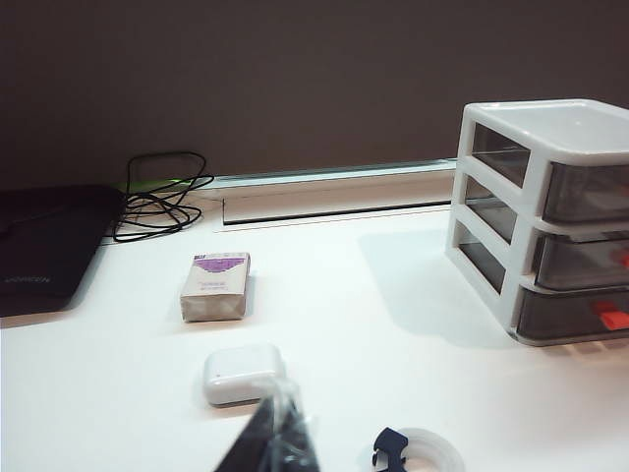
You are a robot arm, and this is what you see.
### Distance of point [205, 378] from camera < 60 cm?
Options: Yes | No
Yes

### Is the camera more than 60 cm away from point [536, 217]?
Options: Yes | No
No

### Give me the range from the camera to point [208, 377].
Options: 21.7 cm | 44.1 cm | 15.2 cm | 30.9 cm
30.9 cm

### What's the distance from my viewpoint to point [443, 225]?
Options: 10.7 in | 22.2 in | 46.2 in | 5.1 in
22.2 in

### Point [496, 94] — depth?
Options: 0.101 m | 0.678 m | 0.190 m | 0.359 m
0.678 m

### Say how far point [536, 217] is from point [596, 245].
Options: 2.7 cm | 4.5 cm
4.5 cm

